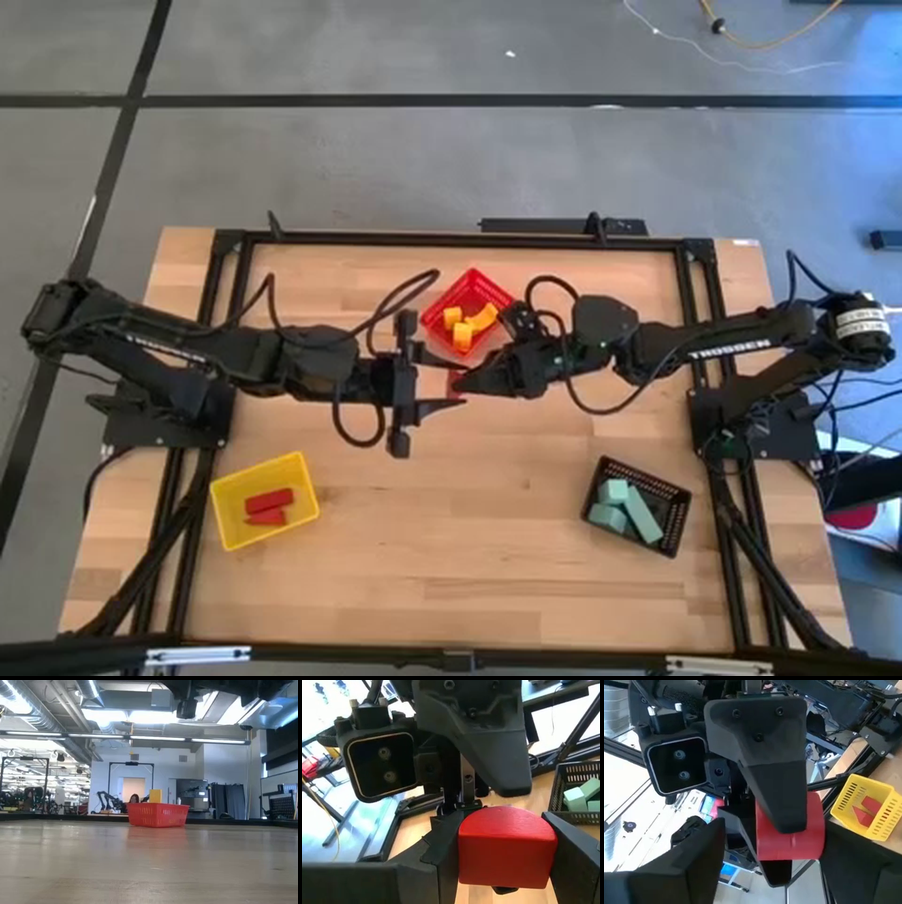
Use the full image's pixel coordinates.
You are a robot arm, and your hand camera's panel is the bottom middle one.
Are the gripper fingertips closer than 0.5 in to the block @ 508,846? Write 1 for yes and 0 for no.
0

